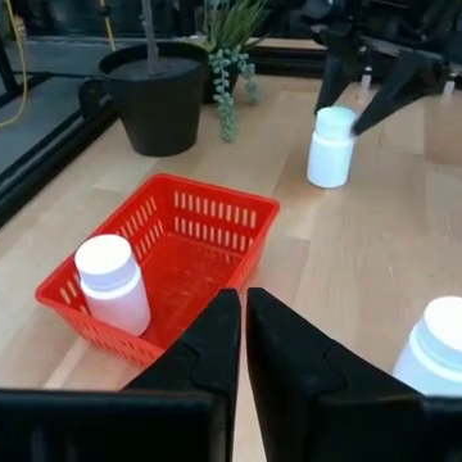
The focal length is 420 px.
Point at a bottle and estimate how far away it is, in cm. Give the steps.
Position in the image: (112, 282)
Edges: (83, 294), (142, 279)
Apparent span = sqrt((142 - 83)^2 + (294 - 279)^2) = 61 px
True span ≈ 3.8 cm
Depth = focal length * true span / apparent span = 420 * 3.8 / 61 = 26.2 cm
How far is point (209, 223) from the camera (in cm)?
34.8
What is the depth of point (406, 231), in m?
0.36
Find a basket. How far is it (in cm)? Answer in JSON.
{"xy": [194, 225], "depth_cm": 35.8}
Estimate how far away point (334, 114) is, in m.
0.39
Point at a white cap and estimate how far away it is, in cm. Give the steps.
Position in the image: (103, 258)
Edges: (79, 272), (131, 253)
Apparent span = sqrt((131 - 79)^2 + (272 - 253)^2) = 55 px
True span ≈ 3.3 cm
Depth = focal length * true span / apparent span = 420 * 3.3 / 55 = 25.2 cm
